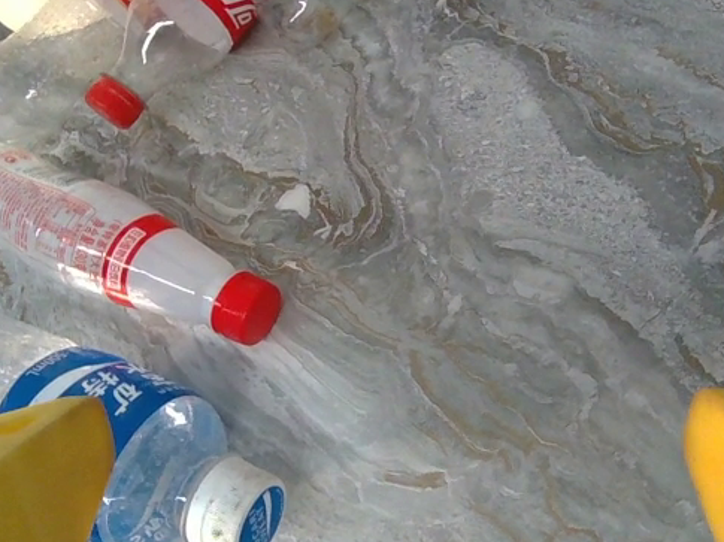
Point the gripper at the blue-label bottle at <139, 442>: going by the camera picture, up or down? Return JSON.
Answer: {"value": "down"}
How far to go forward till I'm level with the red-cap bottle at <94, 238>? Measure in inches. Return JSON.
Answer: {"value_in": 6.6}
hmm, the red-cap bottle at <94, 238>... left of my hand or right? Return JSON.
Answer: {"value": "left"}
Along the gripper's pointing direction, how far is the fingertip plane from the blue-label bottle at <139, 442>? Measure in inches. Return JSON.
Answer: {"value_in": 3.1}
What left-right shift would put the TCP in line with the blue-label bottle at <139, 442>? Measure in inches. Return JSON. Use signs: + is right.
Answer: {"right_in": -3.5}
